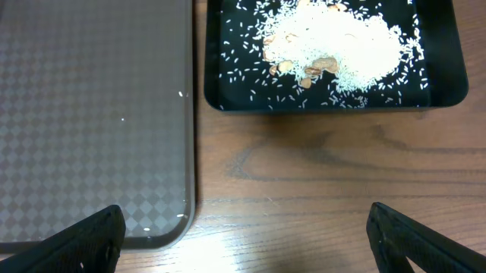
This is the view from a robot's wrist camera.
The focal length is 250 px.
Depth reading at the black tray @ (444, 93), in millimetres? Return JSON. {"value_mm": 272}
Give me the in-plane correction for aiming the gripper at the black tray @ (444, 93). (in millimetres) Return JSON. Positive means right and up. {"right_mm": 226, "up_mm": 0}
